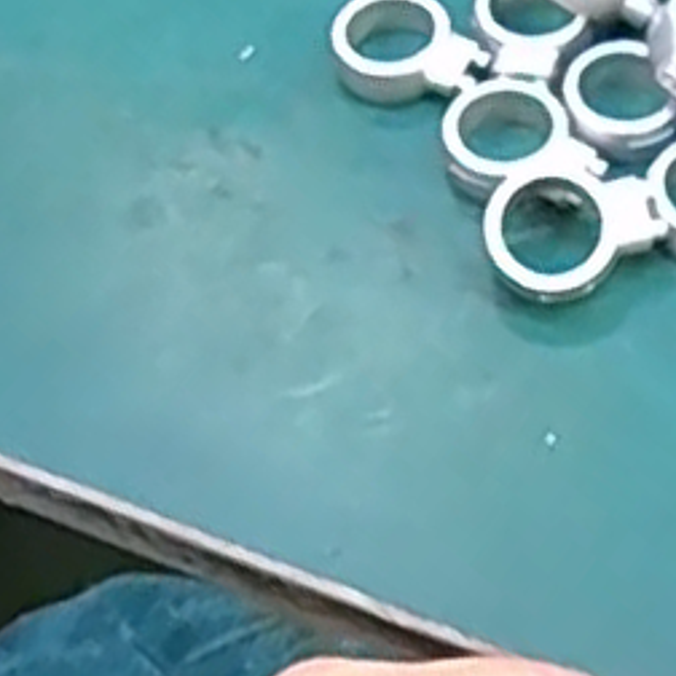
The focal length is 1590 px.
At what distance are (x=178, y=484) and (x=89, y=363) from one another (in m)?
0.033

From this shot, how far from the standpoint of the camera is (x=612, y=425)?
0.949ft

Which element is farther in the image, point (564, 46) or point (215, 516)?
point (564, 46)

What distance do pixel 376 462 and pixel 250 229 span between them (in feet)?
0.200

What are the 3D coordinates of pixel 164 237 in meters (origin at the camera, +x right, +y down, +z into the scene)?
(-0.035, -0.021, 0.325)

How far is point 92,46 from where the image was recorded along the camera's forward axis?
13.97 inches

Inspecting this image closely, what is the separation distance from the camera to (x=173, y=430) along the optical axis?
305mm

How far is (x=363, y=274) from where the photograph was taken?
1.046 feet

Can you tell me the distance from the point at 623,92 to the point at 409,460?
97 millimetres

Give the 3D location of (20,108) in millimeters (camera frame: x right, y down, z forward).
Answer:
(-69, -50, 349)

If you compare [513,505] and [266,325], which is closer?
[513,505]

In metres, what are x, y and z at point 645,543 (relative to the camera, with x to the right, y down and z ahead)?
(0.053, 0.036, 0.276)

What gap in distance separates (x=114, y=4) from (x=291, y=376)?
10.8 centimetres

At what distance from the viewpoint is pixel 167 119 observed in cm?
34.2

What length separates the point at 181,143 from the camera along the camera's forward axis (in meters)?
0.338

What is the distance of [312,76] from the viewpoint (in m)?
0.348

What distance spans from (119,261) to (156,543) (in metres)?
0.059

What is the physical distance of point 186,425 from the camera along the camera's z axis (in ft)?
1.001

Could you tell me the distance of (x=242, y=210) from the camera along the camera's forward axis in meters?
0.329

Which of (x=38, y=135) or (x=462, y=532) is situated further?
(x=38, y=135)

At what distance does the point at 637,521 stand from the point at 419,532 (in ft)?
0.126
